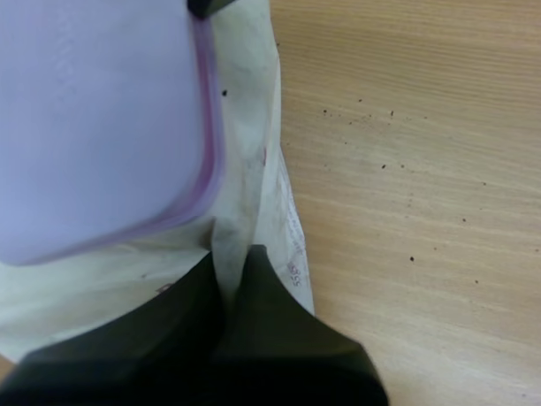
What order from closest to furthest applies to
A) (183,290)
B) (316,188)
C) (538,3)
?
(183,290) → (316,188) → (538,3)

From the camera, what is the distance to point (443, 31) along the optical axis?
7.41 inches

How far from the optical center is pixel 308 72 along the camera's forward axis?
0.18 metres

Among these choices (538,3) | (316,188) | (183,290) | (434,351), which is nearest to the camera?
(183,290)

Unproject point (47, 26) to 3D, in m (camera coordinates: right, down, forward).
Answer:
(-0.063, -0.050, 0.098)

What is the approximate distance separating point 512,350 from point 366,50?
158 millimetres

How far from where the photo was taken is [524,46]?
0.18 m

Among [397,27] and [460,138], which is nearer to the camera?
[460,138]

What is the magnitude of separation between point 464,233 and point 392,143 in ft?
0.17

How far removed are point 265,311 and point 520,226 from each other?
13.1 centimetres

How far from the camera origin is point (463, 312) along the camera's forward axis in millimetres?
137

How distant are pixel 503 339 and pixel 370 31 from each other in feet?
0.54

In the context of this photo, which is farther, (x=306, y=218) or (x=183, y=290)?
(x=306, y=218)

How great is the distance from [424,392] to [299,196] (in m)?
0.09

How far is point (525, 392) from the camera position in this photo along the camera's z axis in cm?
12.5

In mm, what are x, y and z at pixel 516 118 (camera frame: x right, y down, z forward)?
(123, -42, 166)

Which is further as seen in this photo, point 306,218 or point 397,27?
point 397,27

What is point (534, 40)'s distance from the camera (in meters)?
0.18

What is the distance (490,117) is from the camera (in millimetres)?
167

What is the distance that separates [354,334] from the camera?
0.448 ft

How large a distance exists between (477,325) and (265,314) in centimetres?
10.5

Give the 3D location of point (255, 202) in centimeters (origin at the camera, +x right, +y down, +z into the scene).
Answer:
(-0.6, 0.0, 14.6)

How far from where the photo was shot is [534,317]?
134 mm
